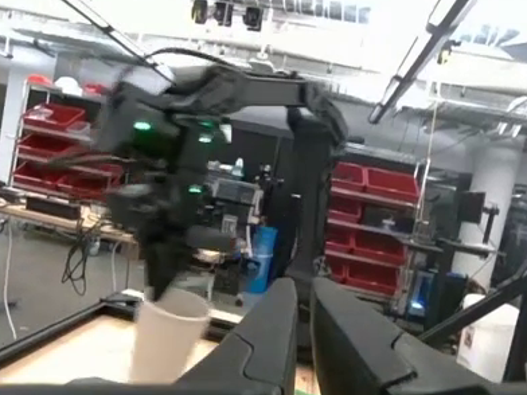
(1) how far forward must the claw go to be level with the white paper cup
Answer in a sentence.
Solution: Along the tool axis, the white paper cup sits beyond the tool tip by 30.1 cm.
(2) so is the white paper cup left of the tool tip or what
(yes/no)
Solution: Yes
(3) Find how much the white paper cup is above or below the end effector axis, per the wrist camera. Answer in a sentence.
Solution: In gripper coordinates, the vertical delta from the gripper's pointing axis to the white paper cup is 19.3 cm down.
